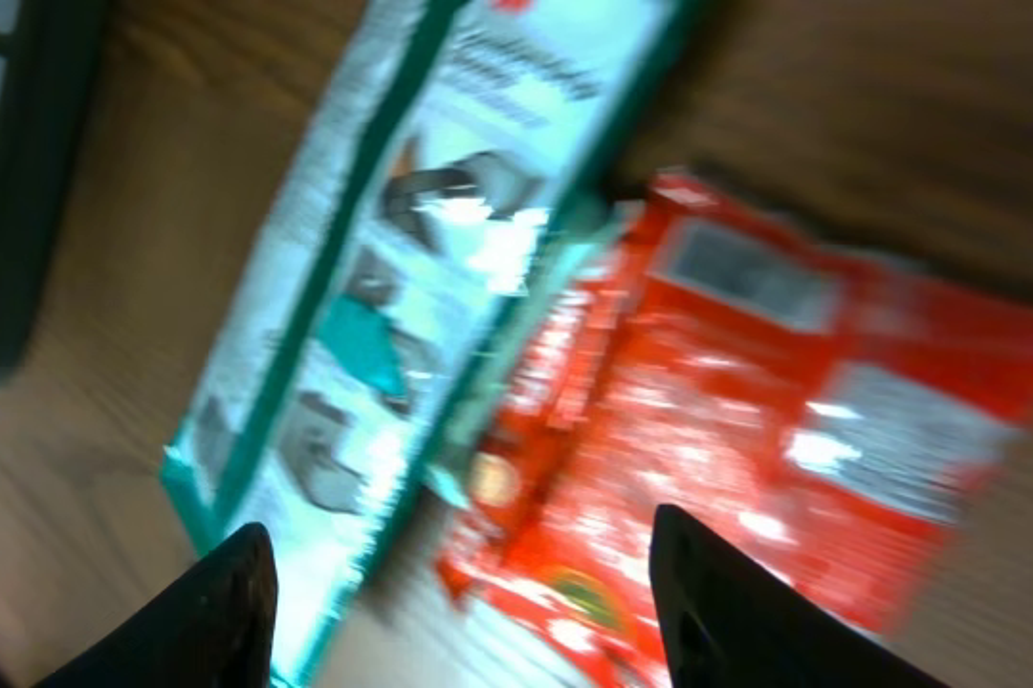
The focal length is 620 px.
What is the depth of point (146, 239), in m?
0.303
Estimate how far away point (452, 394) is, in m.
0.181
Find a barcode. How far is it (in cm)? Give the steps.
Position in the image: (727, 266)
Endpoints: (677, 245), (830, 305)
Span in pixels = sqrt((830 - 677)^2 + (305 - 245)^2) = 164 px
True span: about 4.0 cm
Depth = focal length * true span / span in pixels = 620 * 4.0 / 164 = 15.1 cm
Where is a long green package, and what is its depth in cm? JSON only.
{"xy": [488, 88], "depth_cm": 17.2}
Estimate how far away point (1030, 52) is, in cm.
16.1
